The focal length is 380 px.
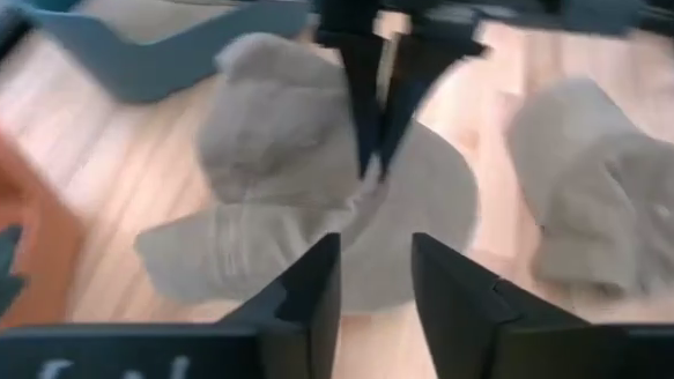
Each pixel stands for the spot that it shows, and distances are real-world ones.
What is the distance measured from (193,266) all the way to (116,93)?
24.8cm

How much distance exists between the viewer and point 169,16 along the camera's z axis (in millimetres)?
324

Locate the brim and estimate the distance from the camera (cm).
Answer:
(416, 207), 21.8 cm

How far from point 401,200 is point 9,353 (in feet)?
0.628

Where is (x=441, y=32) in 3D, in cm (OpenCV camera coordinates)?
(4.3, -6.5, 15.3)

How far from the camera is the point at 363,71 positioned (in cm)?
15.7

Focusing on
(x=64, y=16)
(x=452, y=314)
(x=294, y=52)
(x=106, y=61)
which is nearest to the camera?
(x=452, y=314)

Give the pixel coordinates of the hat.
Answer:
[306,195]

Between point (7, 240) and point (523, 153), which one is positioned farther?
point (523, 153)

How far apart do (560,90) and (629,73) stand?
170mm

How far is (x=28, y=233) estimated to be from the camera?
0.227 m

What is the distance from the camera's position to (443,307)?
7.9 cm

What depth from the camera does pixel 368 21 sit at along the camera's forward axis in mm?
148

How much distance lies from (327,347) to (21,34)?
1.631 feet

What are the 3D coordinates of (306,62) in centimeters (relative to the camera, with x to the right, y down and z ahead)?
(-1.6, -6.7, 19.7)

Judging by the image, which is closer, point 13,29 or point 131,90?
point 131,90

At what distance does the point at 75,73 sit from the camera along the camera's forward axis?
37.9cm

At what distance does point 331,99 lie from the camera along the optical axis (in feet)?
0.651

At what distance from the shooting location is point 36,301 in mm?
236
